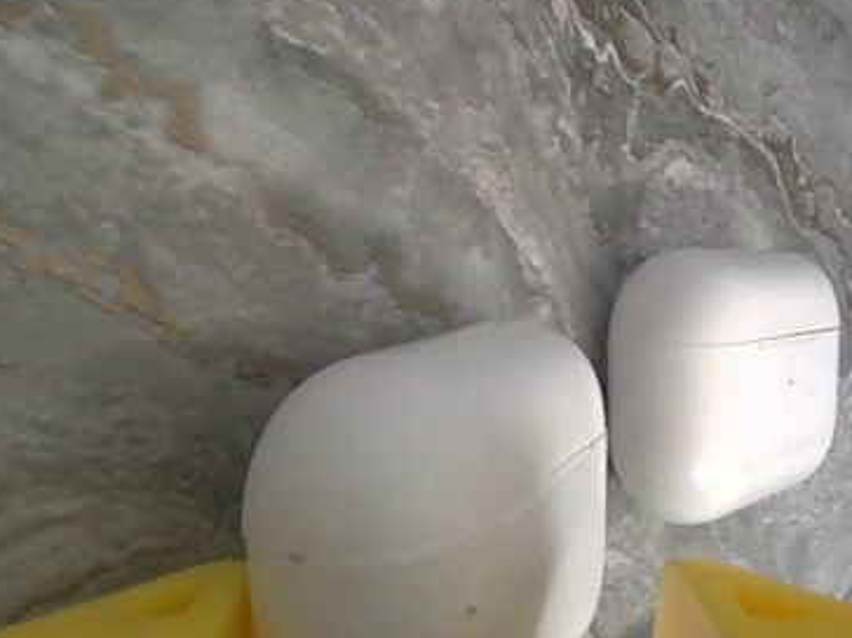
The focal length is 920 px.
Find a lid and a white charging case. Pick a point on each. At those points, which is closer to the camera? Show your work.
Lid: at (409, 446), depth ≈ 8.0 cm
White charging case: at (724, 353), depth ≈ 14.1 cm
Comparison: 8.0 < 14.1
Closer: lid
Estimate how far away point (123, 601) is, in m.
0.077
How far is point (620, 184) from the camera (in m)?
0.157
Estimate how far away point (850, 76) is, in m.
0.236
